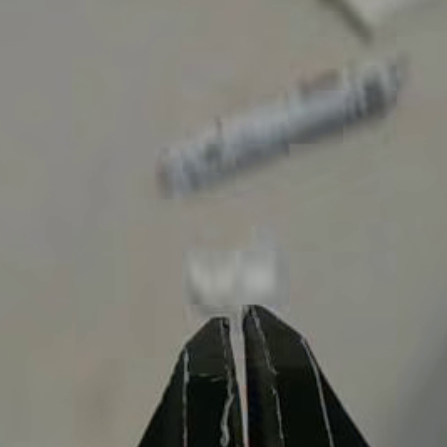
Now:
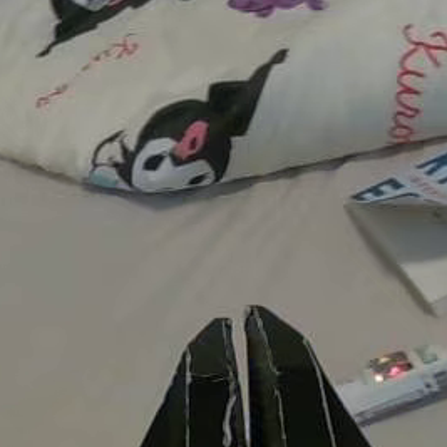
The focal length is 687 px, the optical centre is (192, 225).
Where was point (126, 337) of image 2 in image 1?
[38, 89]
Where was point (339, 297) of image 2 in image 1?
[269, 29]
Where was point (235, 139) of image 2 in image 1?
out of view
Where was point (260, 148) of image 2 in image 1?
out of view
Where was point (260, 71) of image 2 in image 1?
out of view
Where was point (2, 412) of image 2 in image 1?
out of view
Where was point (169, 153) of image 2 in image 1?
out of view
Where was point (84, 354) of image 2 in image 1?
out of view
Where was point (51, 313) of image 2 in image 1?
out of view
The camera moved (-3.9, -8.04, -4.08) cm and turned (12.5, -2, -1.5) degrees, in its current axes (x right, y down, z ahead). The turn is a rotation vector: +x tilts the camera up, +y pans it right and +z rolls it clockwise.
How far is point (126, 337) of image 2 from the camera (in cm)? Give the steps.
Match in image 1: (38, 89)
Lens distortion: small
Without the rotation = (38, 89) rotated by (-12.5, 2, 1.5) degrees = (67, 237)
Disparity in y = 237 − 337 = -100 px
Pixels from centre = 237 − 225 = 12 px
Depth = (focal length × move down − pixels from centre × move ahead) ÷ disparity = (687 × (-8.04) − 12 × (-4.08)) ÷ (-100) = (-5523.48 − (-48.96)) ÷ (-100) = -5474.52 ÷ (-100) = 54.7 cm
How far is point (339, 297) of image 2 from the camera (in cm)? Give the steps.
Match in image 1: (269, 29)
Lens distortion: small
Without the rotation = (269, 29) rotated by (-12.5, 2, 1.5) degrees = (293, 186)
Disparity in y = 186 − 297 = -111 px
Pixels from centre = 186 − 225 = -39 px
Depth = (focal length × move down − pixels from centre × move ahead) ÷ disparity = (687 × (-8.04) − (-39) × (-4.08)) ÷ (-111) = (-5523.48 − 159.12) ÷ (-111) = -5682.6 ÷ (-111) = 51.2 cm
